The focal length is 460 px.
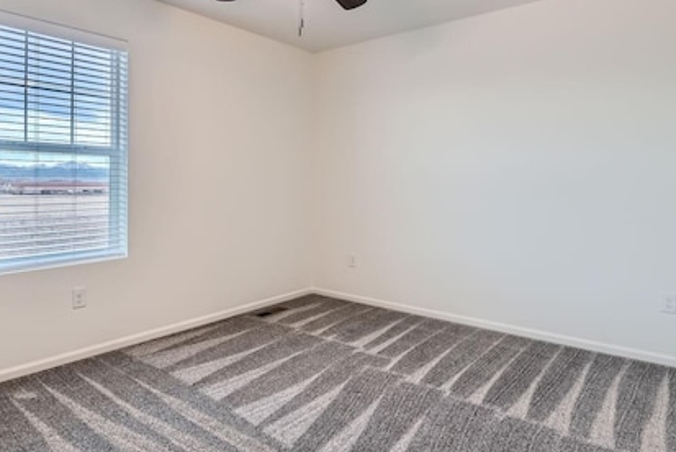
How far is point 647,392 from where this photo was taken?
274 cm

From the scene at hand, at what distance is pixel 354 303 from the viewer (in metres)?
4.36

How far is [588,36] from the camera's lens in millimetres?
3135

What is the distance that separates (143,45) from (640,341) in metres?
3.86

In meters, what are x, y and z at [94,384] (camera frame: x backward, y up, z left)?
(-2.56, -0.88, 1.39)

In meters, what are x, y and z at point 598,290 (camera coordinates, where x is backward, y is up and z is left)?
(-3.28, -0.41, -1.72)

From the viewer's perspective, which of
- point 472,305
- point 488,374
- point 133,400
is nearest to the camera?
point 133,400

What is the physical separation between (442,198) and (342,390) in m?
1.87

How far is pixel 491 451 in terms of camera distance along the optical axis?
214 cm

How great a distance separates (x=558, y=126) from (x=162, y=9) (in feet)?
9.73

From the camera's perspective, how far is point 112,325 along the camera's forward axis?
305 cm

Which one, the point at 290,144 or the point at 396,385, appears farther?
the point at 290,144

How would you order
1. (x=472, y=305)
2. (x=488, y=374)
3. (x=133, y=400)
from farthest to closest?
(x=472, y=305), (x=488, y=374), (x=133, y=400)

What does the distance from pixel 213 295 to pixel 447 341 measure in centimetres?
183

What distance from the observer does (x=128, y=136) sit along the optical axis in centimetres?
301

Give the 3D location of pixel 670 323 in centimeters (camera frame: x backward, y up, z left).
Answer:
(-309, -58, -203)

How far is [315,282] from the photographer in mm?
4718

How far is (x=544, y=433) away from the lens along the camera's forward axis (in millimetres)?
2290

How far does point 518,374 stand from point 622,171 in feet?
4.84

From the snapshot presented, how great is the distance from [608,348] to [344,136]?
8.58ft

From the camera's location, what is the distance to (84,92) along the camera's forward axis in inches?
109

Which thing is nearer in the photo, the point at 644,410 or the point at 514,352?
the point at 644,410

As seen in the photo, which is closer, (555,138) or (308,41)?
(555,138)
